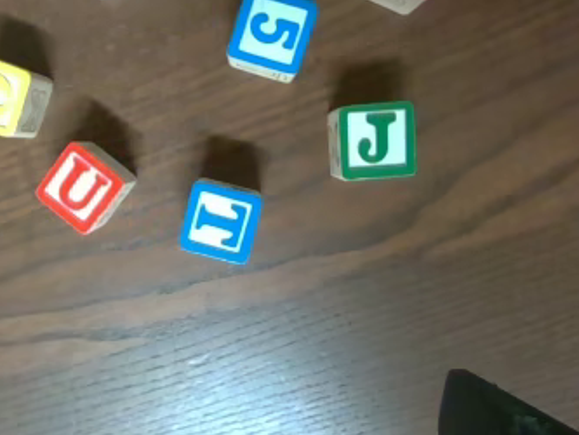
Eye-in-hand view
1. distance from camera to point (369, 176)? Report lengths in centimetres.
24.3 centimetres
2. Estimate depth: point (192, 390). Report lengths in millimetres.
280 millimetres
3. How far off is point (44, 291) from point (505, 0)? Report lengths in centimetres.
25.3 centimetres
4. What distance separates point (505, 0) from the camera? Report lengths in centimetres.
27.0 centimetres
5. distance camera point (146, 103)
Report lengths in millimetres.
262 millimetres
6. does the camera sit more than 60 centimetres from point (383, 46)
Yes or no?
No
